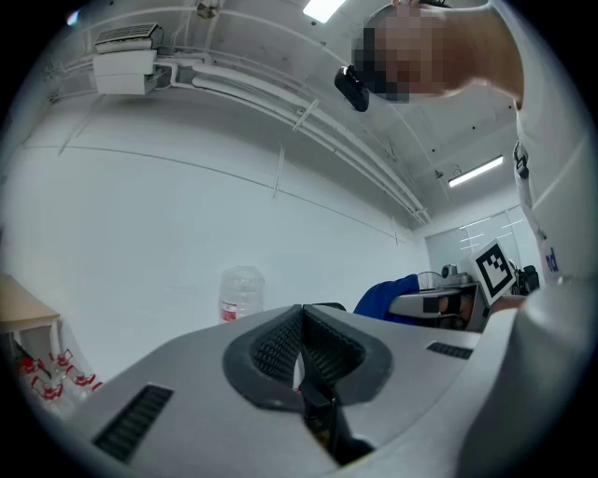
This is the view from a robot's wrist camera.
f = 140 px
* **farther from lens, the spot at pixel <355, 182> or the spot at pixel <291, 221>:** the spot at pixel <355, 182>
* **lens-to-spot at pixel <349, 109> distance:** 5.2 feet
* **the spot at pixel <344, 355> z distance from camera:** 0.2 feet
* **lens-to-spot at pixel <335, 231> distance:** 4.9 feet
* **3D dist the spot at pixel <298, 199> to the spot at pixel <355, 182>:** 4.0 feet
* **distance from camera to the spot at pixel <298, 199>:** 4.4 feet
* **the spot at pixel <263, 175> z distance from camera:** 3.9 feet
